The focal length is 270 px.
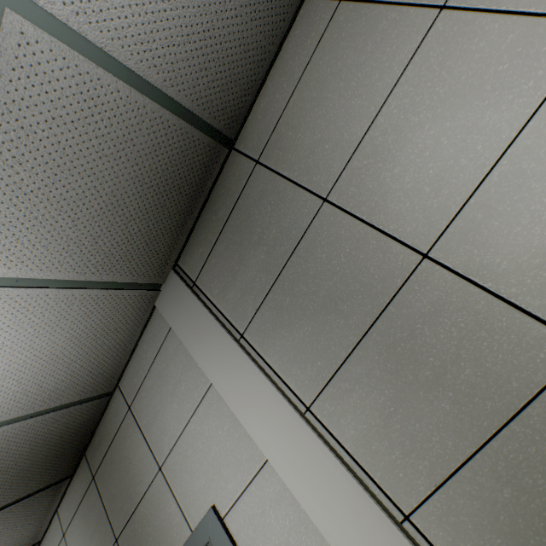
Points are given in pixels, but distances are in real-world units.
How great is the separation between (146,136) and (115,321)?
3.68 feet

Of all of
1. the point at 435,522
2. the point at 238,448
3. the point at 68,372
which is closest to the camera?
the point at 435,522

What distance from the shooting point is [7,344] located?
4.43 ft

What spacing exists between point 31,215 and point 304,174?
1.18m

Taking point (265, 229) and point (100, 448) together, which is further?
point (100, 448)

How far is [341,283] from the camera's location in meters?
1.18

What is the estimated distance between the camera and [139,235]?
150 cm

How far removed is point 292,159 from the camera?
1.37 m

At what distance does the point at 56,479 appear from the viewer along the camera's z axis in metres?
2.25

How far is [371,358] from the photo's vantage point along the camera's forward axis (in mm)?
1090

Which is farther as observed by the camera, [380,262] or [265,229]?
[265,229]

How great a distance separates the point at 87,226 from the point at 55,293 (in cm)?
40

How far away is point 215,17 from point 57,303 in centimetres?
153

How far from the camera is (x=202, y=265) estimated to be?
1678 millimetres

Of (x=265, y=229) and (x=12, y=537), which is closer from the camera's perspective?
(x=265, y=229)

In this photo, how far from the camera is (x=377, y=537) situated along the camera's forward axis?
1.00 meters

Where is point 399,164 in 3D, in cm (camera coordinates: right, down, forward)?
(50, -43, 108)

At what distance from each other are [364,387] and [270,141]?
1.28 metres

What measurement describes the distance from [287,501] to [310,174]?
152 cm

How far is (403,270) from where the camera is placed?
41.3 inches

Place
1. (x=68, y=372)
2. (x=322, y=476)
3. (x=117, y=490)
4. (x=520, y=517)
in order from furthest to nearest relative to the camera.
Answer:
(x=117, y=490) → (x=68, y=372) → (x=322, y=476) → (x=520, y=517)

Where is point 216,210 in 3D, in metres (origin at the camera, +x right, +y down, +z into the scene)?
(-0.34, -0.38, 1.65)

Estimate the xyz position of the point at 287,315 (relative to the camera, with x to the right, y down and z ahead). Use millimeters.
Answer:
(68, 204, 1320)
